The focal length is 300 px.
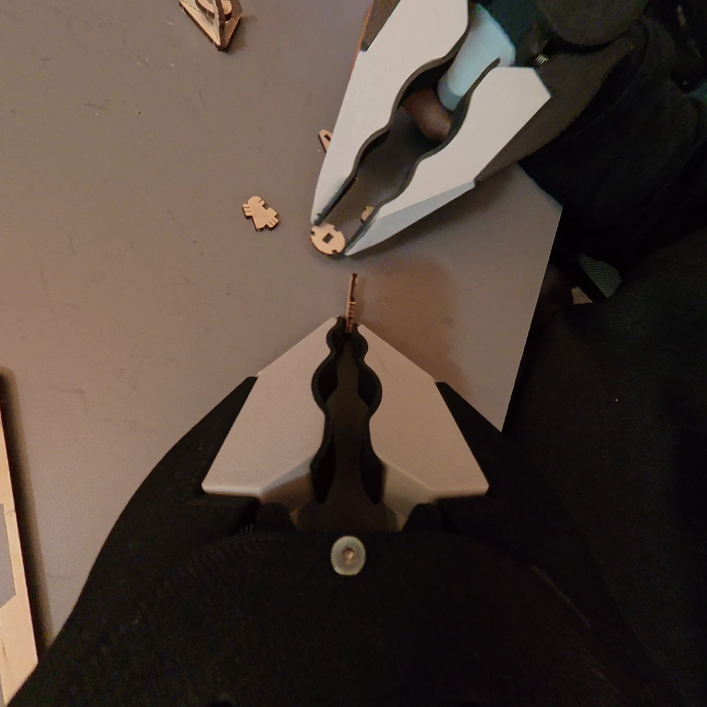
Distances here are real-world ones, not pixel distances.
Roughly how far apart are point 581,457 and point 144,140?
27.7 centimetres

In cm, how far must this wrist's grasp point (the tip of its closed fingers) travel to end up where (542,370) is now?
14.3

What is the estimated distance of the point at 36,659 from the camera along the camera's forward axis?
0.087 metres

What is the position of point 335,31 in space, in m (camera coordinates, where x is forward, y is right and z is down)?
(0.197, -0.012, -0.214)

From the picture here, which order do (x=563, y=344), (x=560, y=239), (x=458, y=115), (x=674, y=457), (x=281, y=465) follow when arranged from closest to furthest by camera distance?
(x=281, y=465), (x=458, y=115), (x=674, y=457), (x=563, y=344), (x=560, y=239)

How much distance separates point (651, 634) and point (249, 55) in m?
0.353

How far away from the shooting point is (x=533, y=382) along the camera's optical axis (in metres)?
0.202

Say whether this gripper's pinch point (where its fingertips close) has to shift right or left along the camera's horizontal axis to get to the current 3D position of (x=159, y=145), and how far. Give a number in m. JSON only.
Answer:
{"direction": "left", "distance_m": 0.088}

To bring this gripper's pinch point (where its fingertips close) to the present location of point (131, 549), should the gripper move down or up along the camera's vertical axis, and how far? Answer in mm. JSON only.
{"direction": "down", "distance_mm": 50}

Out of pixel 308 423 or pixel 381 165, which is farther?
pixel 381 165

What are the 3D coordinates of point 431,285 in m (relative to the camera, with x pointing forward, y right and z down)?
(0.185, 0.049, -0.042)

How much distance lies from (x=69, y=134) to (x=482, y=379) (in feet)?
0.765

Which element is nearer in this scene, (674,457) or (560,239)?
(674,457)

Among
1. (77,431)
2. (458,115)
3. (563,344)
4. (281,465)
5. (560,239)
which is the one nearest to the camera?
(281,465)

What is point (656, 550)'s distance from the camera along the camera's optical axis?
0.146m

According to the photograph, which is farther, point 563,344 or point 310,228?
point 563,344

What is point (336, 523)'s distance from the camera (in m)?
0.132

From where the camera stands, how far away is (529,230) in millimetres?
242

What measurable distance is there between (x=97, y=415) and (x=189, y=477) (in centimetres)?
6.8

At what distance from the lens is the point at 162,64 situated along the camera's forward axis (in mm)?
144

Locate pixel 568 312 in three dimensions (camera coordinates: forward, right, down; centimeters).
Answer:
(22.9, 16.6, -3.2)

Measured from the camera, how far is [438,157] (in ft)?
0.413

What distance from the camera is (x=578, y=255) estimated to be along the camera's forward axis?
350mm

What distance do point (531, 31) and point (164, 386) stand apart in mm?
197

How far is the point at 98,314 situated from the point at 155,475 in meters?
0.081

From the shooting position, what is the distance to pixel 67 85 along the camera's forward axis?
0.408ft

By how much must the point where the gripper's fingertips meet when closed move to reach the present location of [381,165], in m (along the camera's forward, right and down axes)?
(0.037, 0.018, -0.106)
